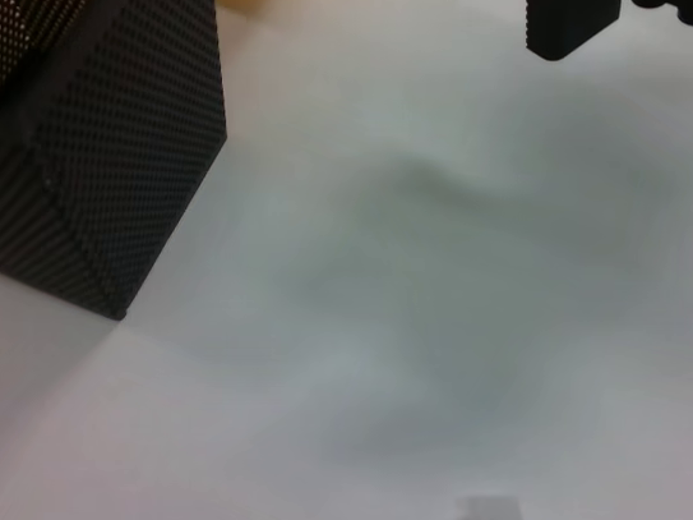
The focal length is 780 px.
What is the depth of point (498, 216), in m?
0.259
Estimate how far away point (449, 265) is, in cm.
25.0
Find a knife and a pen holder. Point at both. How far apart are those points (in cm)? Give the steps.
Knife: at (485, 519), depth ≈ 21.8 cm
Pen holder: at (91, 145), depth ≈ 16.3 cm
Difference in the image plane ≈ 13.3 cm
Depth difference = 21.8 − 16.3 = 5.5 cm
Distance = √(difference in the image plane² + depth difference²) = √(13.3² + 5.5²) = 14.4 cm
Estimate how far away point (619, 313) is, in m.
0.248
